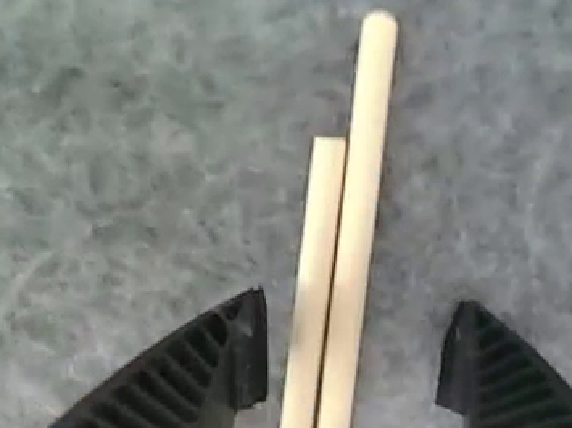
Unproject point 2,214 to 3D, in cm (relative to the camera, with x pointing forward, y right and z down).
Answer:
(13.1, -5.0, 0.0)

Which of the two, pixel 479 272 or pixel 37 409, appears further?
pixel 37 409

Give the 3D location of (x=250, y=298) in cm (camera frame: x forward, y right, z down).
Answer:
(12.2, -0.6, 1.4)

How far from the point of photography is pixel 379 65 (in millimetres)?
112

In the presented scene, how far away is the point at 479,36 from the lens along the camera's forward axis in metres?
0.11

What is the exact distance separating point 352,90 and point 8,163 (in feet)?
0.20

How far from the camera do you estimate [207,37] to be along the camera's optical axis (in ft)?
0.39

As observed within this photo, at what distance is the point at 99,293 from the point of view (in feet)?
0.42

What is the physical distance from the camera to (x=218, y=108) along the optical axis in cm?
11.9

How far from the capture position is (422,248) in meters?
0.12

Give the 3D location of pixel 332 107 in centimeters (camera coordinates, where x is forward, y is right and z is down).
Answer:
(11.5, 0.7, -1.7)

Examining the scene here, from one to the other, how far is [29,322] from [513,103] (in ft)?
0.30

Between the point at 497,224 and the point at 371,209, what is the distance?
0.065 ft

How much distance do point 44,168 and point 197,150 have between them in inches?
1.10

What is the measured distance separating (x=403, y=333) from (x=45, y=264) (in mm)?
64

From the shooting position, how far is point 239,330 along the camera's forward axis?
118 mm

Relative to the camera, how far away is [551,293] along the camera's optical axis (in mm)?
112

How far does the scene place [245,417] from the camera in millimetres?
127

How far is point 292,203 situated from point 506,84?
38 mm
